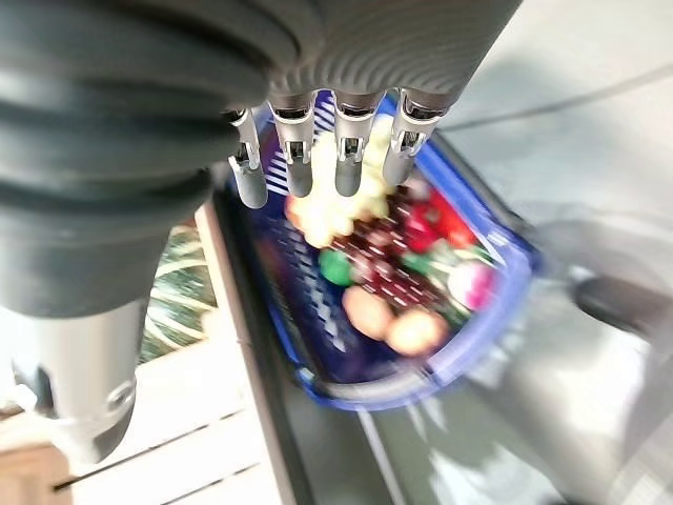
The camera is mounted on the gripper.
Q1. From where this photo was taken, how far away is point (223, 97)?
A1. 2.2 inches

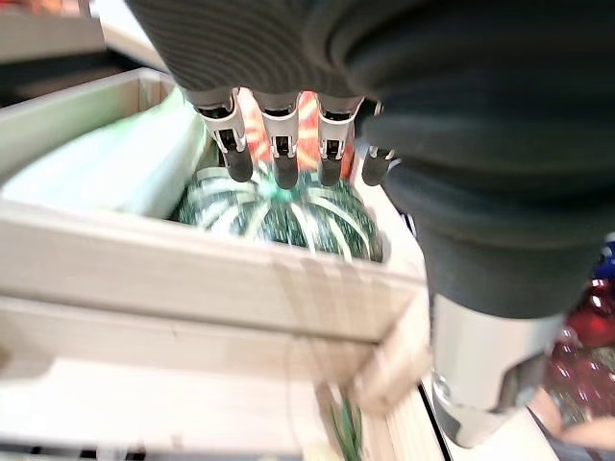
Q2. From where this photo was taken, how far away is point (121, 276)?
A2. 9.4 inches

